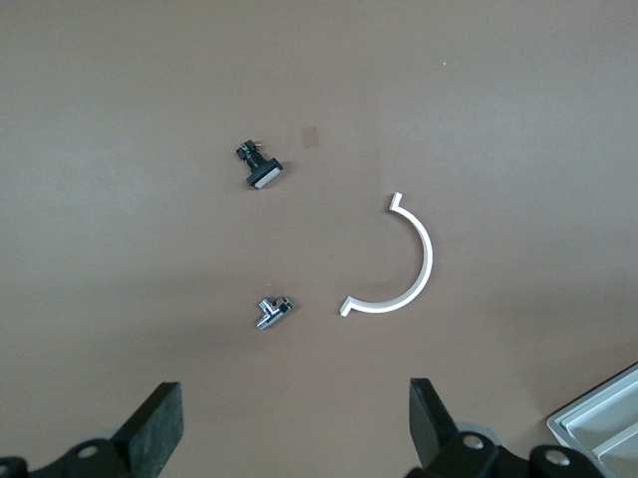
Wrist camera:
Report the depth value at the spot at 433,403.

0.127 m

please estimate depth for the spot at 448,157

0.553 m

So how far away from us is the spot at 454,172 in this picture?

0.555 m

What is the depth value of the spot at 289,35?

0.538 m

